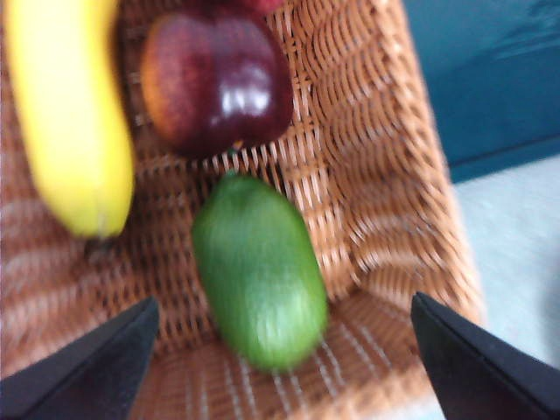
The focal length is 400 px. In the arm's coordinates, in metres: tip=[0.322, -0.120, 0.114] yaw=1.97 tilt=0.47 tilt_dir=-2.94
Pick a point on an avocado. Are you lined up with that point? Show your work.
Avocado: at (260, 270)
Where the gripper would land: (281, 294)
Error right in the image ~ -0.008 m
Error up in the image ~ 0.010 m
Image right, in the arm's axes = (cos(yaw), sin(yaw)) = (cos(1.97), sin(1.97)) = (-0.389, 0.921)
Image up, in the arm's axes = (-sin(yaw), cos(yaw)) = (-0.921, -0.389)
Move = error right * image right + error up * image up = -0.008 * (-0.389, 0.921) + 0.010 * (-0.921, -0.389) = (-0.006, -0.011) m
Target = tip + move = (0.322, -0.120) + (-0.006, -0.011) = (0.316, -0.131) m
Distance to move = sqrt((-0.006)**2 + (-0.011)**2) = 0.013 m
Lined up (within 0.02 m)? 0.013 < 0.02, so yes
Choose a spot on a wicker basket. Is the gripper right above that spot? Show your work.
Wicker basket: at (367, 157)
Where the gripper would land: (281, 294)
Error right in the image ~ 0.044 m
Error up in the image ~ 0.062 m
Image right, in the arm's axes = (cos(yaw), sin(yaw)) = (cos(1.97), sin(1.97)) = (-0.389, 0.921)
Image up, in the arm's axes = (-sin(yaw), cos(yaw)) = (-0.921, -0.389)
Move = error right * image right + error up * image up = 0.044 * (-0.389, 0.921) + 0.062 * (-0.921, -0.389) = (-0.074, 0.016) m
Target = tip + move = (0.322, -0.120) + (-0.074, 0.016) = (0.248, -0.104) m
Distance to move = sqrt((-0.074)**2 + 0.016**2) = 0.076 m
Lined up (within 0.02 m)? 0.076 >= 0.02, so no
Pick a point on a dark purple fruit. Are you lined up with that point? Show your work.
Dark purple fruit: at (219, 83)
Where the gripper would land: (281, 294)
Error right in the image ~ -0.024 m
Error up in the image ~ 0.083 m
Image right, in the arm's axes = (cos(yaw), sin(yaw)) = (cos(1.97), sin(1.97)) = (-0.389, 0.921)
Image up, in the arm's axes = (-sin(yaw), cos(yaw)) = (-0.921, -0.389)
Move = error right * image right + error up * image up = -0.024 * (-0.389, 0.921) + 0.083 * (-0.921, -0.389) = (-0.067, -0.054) m
Target = tip + move = (0.322, -0.120) + (-0.067, -0.054) = (0.255, -0.174) m
Distance to move = sqrt((-0.067)**2 + (-0.054)**2) = 0.086 m
Lined up (within 0.02 m)? 0.086 >= 0.02, so no
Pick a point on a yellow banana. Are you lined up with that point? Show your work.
Yellow banana: at (66, 114)
Where the gripper would land: (281, 294)
Error right in the image ~ -0.086 m
Error up in the image ~ 0.073 m
Image right, in the arm's axes = (cos(yaw), sin(yaw)) = (cos(1.97), sin(1.97)) = (-0.389, 0.921)
Image up, in the arm's axes = (-sin(yaw), cos(yaw)) = (-0.921, -0.389)
Move = error right * image right + error up * image up = -0.086 * (-0.389, 0.921) + 0.073 * (-0.921, -0.389) = (-0.034, -0.108) m
Target = tip + move = (0.322, -0.120) + (-0.034, -0.108) = (0.288, -0.228) m
Distance to move = sqrt((-0.034)**2 + (-0.108)**2) = 0.113 m
Lined up (within 0.02 m)? 0.113 >= 0.02, so no
